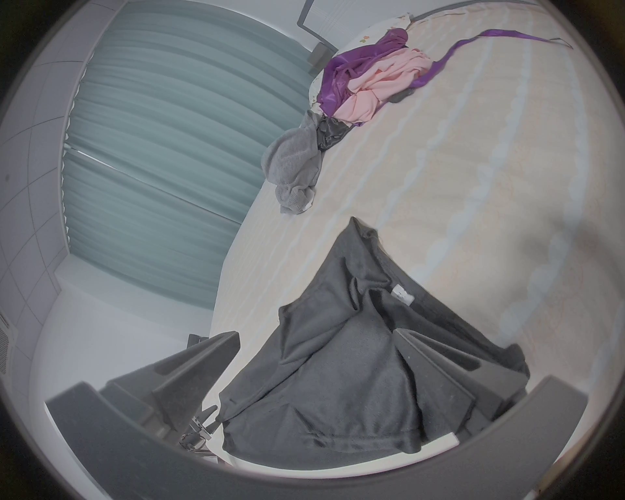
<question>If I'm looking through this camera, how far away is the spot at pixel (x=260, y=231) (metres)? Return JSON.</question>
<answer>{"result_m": 0.629}</answer>
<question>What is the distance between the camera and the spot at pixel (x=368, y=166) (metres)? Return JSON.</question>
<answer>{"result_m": 0.232}</answer>
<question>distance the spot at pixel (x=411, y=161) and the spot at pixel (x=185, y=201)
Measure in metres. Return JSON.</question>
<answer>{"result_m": 1.832}</answer>
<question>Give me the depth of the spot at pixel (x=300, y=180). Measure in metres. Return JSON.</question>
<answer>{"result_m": 0.353}</answer>
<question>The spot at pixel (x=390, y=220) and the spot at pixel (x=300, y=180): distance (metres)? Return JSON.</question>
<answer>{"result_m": 0.246}</answer>
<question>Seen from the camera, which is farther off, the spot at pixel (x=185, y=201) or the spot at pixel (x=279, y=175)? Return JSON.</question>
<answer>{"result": "spot at pixel (x=185, y=201)"}</answer>
